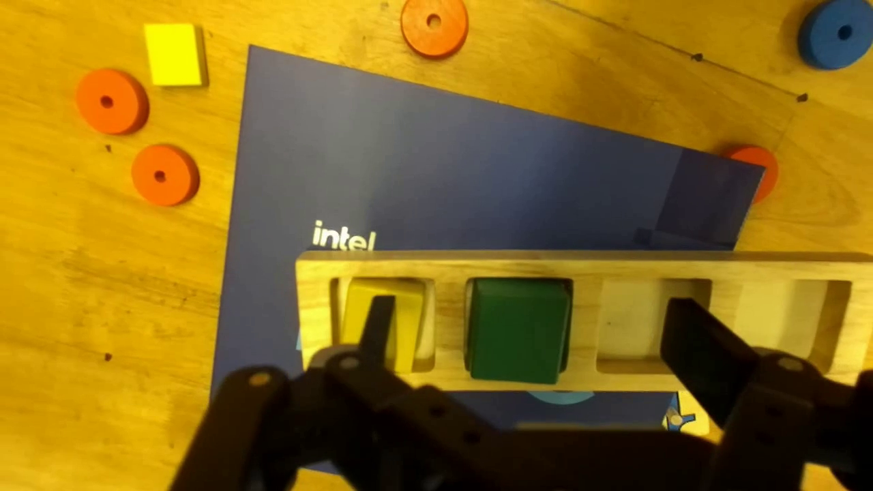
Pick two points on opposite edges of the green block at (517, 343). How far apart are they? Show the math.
True span ≈ 3.8 cm
Edge pixels: (516, 381), (520, 278)
Apparent span = √((520 − 516)² + (381 − 278)²) = 103 px
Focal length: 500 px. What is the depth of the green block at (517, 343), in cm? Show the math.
Distance = focal length × true span ÷ apparent span = 500 × 3.8 ÷ 103 = 18.4 cm
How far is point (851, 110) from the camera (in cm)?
29.4
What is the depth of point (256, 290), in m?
0.198
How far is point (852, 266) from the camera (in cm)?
18.0
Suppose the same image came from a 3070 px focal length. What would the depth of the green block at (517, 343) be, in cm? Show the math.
Distance = focal length × true span ÷ apparent span = 3070 × 3.8 ÷ 103 = 113.3 cm
